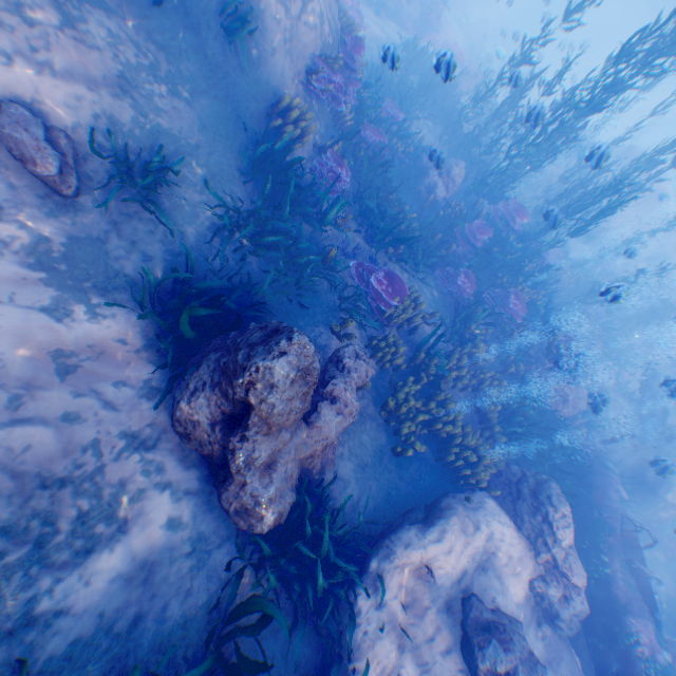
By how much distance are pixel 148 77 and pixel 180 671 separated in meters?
8.81

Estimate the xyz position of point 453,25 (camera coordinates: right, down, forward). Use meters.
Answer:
(10.69, -28.86, 31.25)

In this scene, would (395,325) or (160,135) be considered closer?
(160,135)

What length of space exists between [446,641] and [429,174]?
13.1 metres

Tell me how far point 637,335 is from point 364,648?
21.7 m

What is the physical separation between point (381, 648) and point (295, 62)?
472 inches

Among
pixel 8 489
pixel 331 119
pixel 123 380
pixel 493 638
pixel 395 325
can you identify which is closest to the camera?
pixel 8 489

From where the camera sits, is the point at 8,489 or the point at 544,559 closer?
the point at 8,489

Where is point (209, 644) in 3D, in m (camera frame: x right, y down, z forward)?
(-1.51, 3.60, 3.97)

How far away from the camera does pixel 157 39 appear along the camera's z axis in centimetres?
635

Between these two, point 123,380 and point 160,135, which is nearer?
point 123,380

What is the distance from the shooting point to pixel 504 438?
8.76 m

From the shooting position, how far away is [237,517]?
4.41 metres

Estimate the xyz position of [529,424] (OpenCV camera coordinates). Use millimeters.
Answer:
(5052, 2268, 8906)

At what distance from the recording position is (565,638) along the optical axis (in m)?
7.33

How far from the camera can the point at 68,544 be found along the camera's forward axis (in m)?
3.49

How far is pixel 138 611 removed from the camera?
365cm

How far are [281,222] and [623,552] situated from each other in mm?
11812

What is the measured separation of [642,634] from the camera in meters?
6.71

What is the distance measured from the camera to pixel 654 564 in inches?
392

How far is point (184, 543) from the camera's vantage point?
14.0 ft

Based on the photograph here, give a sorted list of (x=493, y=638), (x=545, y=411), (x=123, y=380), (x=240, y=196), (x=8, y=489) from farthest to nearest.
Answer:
1. (x=545, y=411)
2. (x=240, y=196)
3. (x=493, y=638)
4. (x=123, y=380)
5. (x=8, y=489)

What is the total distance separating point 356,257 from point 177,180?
438 centimetres
